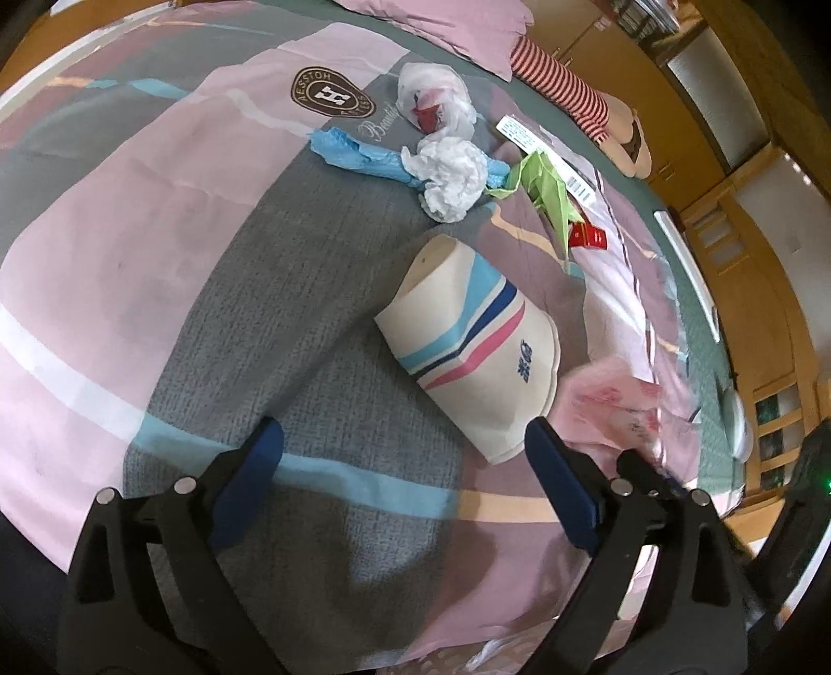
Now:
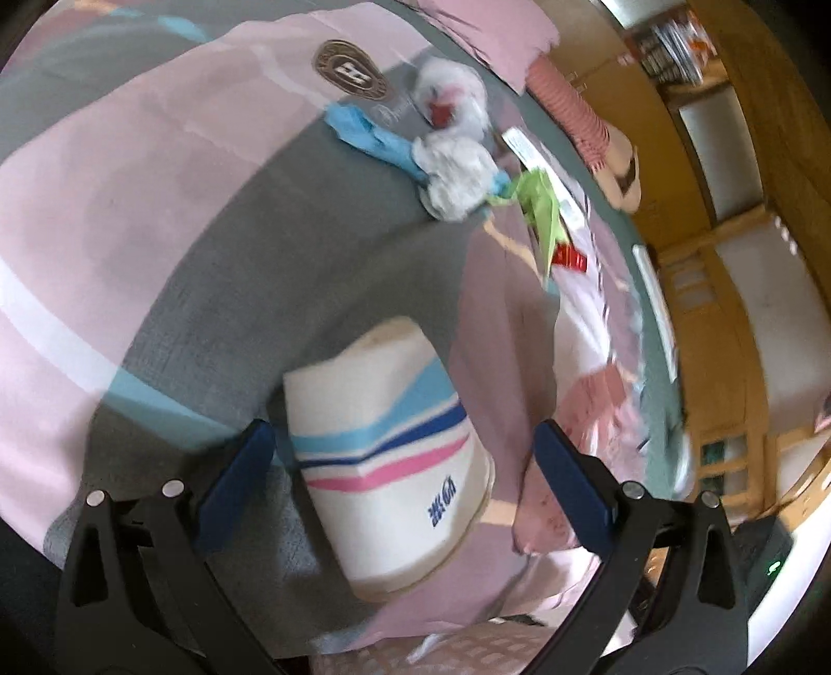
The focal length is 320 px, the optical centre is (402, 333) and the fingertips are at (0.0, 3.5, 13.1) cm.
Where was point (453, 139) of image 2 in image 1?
[439, 141]
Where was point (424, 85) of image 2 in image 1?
[405, 93]
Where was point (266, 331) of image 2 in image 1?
[279, 359]
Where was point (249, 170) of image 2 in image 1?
[243, 211]
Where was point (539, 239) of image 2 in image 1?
[552, 223]
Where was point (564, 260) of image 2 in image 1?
[582, 240]
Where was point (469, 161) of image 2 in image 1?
[458, 159]
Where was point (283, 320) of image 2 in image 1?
[294, 345]
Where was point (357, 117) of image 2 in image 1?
[342, 138]
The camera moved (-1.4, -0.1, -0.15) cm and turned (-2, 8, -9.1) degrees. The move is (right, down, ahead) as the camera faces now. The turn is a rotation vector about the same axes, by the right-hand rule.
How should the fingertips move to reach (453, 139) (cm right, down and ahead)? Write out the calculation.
In image 1: (439, 141)
Lens distortion: noticeable, but triangulation still works here
Corrected for the turn = (439, 141) rotated by (2, -8, 9.1) degrees = (426, 133)
Shift in x = 426 − 453 = -27 px
Pixels from centre = 426 − 402 = 24 px
Depth = (focal length × move right − pixels from centre × move ahead) / shift = (320 × (-1.4) − 24 × (-0.15)) / (-27) = (-448 − (-3.6)) / (-27) = -444.4 / (-27) = 16.5 cm
Right of the camera ≈ 3.0 cm
Down from the camera ≈ -11.7 cm
From the fingertips = (right, down, depth) − fingertips = (3.0, -11.7, 16.5) − (0.0, 3.5, 13.1) = (3.0, -15.2, 3.4) cm
Between the fingers? no
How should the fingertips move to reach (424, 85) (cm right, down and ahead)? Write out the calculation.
In image 1: (405, 93)
Lens distortion: too large to triangulate
Depth by eye ≈ 21.9 cm
Right of the camera ≈ 1.9 cm
Down from the camera ≈ -21.9 cm
From the fingertips = (right, down, depth) − fingertips = (1.9, -21.9, 21.9) − (0.0, 3.5, 13.1) = (1.9, -25.4, 8.8) cm
Between the fingers? no
